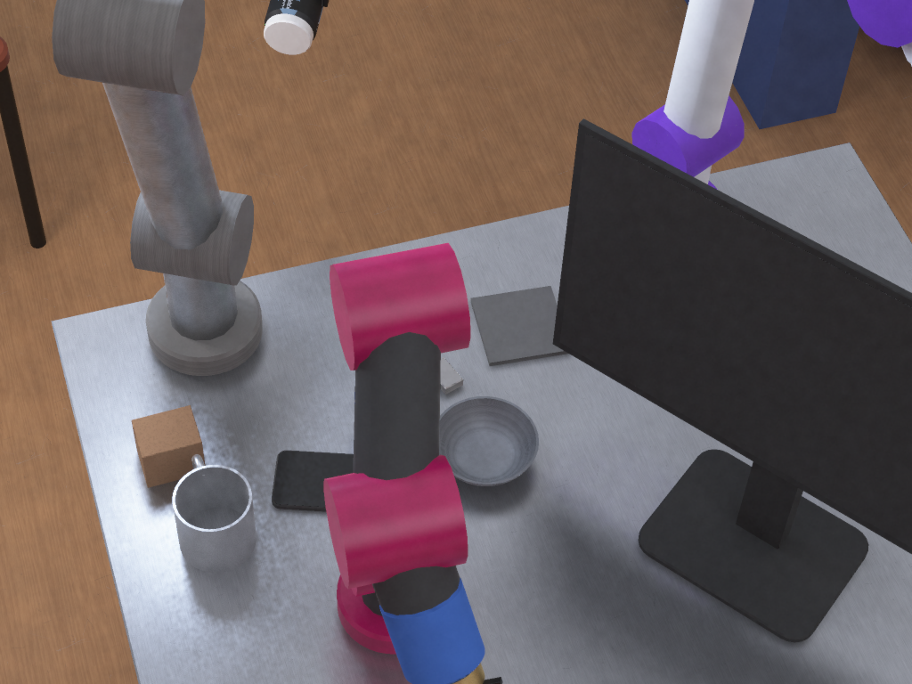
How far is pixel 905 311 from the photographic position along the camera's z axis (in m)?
1.667

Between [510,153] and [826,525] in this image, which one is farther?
[510,153]

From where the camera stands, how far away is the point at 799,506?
209.7cm

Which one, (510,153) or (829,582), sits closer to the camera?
(829,582)

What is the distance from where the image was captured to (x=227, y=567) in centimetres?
202.9

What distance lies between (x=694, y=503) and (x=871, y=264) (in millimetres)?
447

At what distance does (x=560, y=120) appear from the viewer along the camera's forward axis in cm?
349.9

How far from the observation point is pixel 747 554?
205.6 centimetres

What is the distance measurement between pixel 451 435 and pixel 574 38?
1.671 metres

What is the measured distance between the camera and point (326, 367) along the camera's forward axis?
220.8cm

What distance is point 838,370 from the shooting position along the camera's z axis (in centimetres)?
177.8

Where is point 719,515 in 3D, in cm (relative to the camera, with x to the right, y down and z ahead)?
(29.7, 19.5, 208.7)

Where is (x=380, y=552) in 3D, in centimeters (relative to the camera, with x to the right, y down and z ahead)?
(-6.1, 17.1, 150.4)

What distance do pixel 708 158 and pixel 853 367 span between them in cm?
52.4

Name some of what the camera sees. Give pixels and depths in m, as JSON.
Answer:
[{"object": "tile", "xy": [517, 325], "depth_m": 2.247}, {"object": "mug", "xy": [214, 517], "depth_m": 2.071}]

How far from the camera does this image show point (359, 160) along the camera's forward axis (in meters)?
3.420

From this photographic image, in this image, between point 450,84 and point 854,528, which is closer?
point 854,528

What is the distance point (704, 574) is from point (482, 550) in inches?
9.72
